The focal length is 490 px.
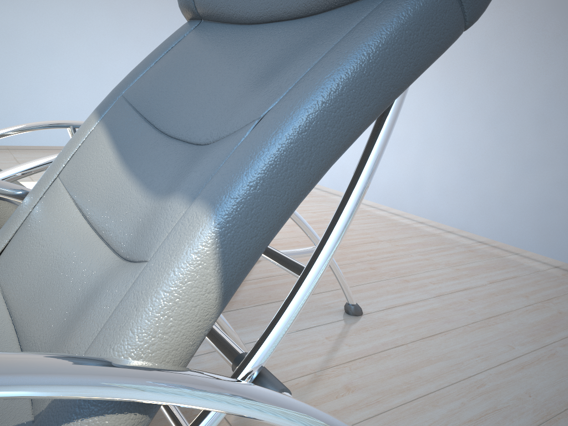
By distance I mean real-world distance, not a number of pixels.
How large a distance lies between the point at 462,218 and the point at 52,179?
292 cm

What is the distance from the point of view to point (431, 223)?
356 centimetres

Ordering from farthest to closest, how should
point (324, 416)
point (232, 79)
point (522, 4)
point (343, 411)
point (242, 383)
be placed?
1. point (522, 4)
2. point (343, 411)
3. point (232, 79)
4. point (324, 416)
5. point (242, 383)

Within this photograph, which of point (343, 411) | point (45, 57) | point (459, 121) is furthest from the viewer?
point (45, 57)

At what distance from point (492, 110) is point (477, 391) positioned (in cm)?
212

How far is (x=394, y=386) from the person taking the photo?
1.50 m

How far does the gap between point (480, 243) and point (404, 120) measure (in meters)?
1.08

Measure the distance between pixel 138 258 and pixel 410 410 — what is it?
1.09m

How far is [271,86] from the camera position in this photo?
23.8 inches

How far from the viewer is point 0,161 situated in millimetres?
4664

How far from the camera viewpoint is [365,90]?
52 centimetres

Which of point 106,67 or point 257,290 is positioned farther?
point 106,67

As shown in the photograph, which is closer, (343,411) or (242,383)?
(242,383)

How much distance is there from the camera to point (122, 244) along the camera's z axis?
690 millimetres

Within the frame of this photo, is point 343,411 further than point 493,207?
No

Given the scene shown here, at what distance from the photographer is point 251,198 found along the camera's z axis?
0.48 m

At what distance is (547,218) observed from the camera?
2.87 m

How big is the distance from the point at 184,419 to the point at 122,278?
14.3 inches

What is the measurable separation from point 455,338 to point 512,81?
1856mm

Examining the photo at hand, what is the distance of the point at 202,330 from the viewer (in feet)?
1.62

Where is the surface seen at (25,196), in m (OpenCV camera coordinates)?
(-0.53, -0.03, 1.02)

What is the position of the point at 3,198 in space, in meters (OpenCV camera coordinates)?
(-0.70, -0.04, 1.23)

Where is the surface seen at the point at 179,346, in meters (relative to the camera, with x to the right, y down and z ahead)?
(-0.10, 0.13, 0.48)
